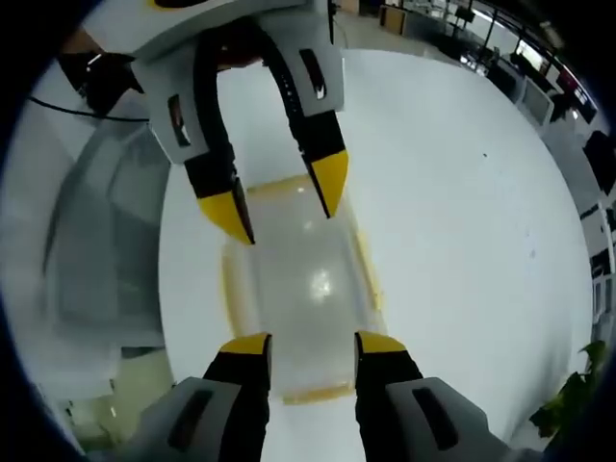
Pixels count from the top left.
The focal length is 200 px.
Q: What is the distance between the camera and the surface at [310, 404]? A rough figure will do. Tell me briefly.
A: 0.17 metres.
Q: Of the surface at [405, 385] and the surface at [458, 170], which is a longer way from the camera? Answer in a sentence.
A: The surface at [458, 170] lies farther out.
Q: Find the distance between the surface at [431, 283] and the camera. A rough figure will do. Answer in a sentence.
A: It's 0.20 metres away.
